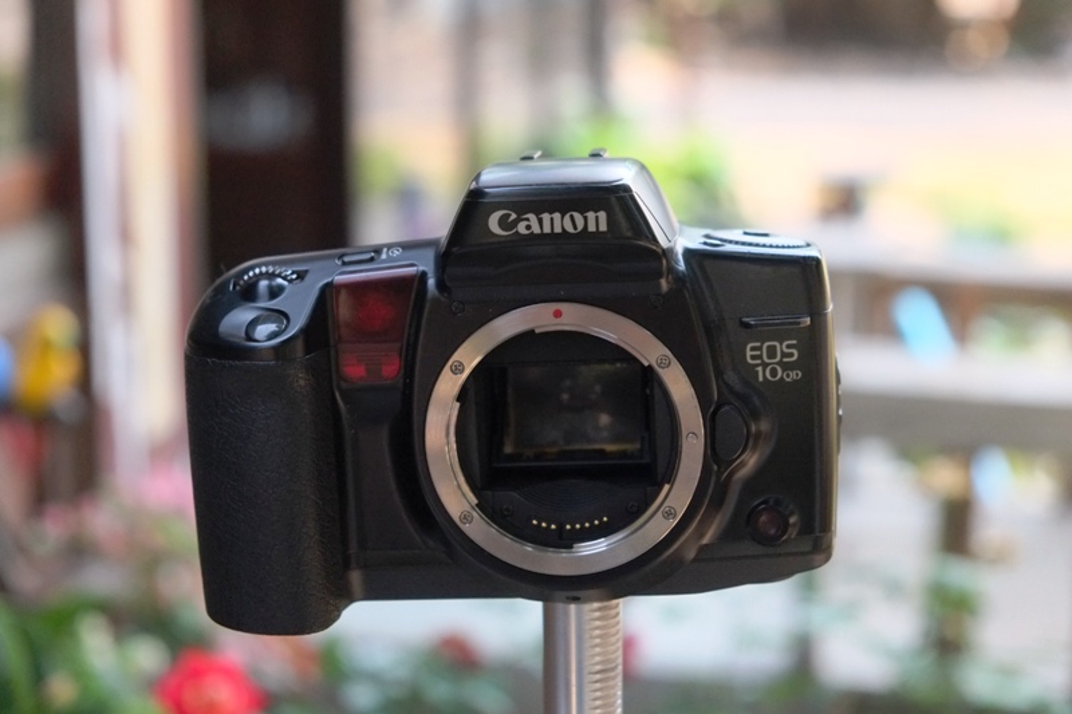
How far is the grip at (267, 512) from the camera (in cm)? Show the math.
Opposite edges: (256, 362), (278, 636)
Real size ≈ 6.6 cm
Size in pixels = sqrt((278 - 256)^2 + (636 - 362)^2) = 275 px
Focal length ≈ 1910 px
Depth = focal length * real size / size in pixels = 1910 * 6.6 / 275 = 45.8 cm
